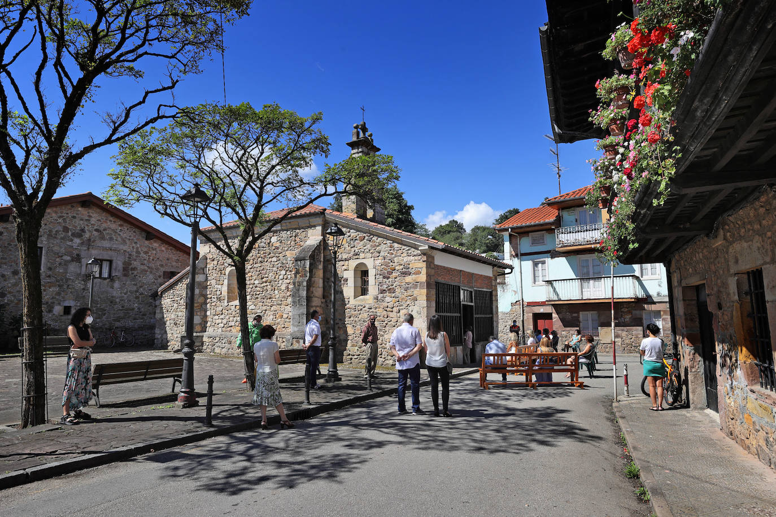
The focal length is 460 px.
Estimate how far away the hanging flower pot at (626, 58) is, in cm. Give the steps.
Edge pixels: (625, 47), (625, 69)
Actual size ~ 24.2 cm
Apparent size = 69 - 47 = 22 px
Depth = focal length * actual size / apparent size = 460 * 24.2 / 22 = 506.0 cm
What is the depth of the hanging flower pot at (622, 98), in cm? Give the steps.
Edge pixels: (622, 86), (621, 109)
Actual size ~ 26.2 cm
Apparent size = sqrt((622 - 621)**2 + (109 - 86)**2) = 23 px
Depth = focal length * actual size / apparent size = 460 * 26.2 / 23 = 524.0 cm
